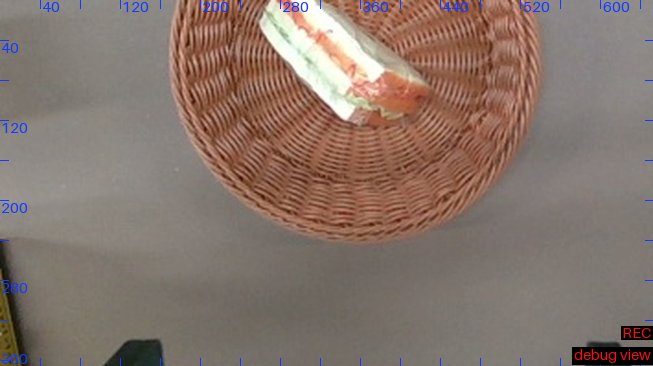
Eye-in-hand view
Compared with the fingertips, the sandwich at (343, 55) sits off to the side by 5 centimetres to the left.
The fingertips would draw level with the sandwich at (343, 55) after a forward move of 36 centimetres.
